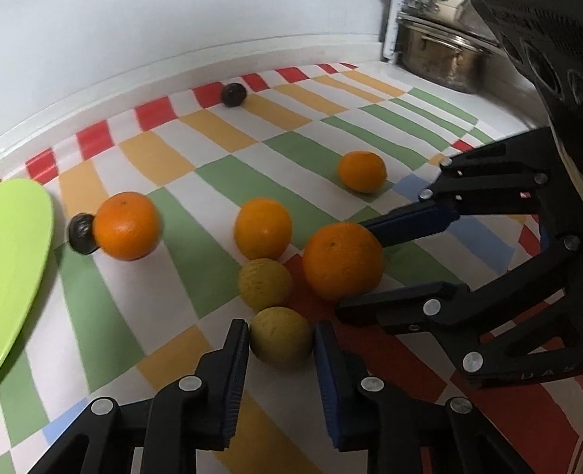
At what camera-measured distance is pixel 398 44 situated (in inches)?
20.23

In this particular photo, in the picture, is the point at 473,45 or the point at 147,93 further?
the point at 473,45

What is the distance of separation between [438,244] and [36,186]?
31.1 cm

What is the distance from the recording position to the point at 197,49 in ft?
0.992

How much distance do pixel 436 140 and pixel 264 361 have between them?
299 mm

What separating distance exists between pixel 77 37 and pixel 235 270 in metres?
0.288

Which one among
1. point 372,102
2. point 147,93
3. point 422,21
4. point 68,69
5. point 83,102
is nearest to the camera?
point 68,69

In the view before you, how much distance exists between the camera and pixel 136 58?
0.836 feet

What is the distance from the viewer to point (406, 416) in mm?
61

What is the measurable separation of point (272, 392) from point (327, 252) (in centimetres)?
6.7

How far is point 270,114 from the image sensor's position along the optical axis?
299mm

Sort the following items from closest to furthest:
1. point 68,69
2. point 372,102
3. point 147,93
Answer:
point 68,69, point 147,93, point 372,102

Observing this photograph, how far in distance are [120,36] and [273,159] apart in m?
0.225

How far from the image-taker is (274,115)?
0.299m

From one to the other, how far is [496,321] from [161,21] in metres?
0.383

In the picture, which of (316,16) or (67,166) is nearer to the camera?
(67,166)

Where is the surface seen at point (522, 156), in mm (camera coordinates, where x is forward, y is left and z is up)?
(109, -113, 41)

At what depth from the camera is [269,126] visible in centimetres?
27.8

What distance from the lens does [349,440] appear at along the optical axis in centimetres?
6.3

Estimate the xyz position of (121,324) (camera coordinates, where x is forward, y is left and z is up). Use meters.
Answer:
(0.131, 0.088, -0.045)

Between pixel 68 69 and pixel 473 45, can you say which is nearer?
pixel 68 69

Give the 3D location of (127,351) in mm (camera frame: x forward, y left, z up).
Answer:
(122, 81, -55)

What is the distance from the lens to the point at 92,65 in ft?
0.725
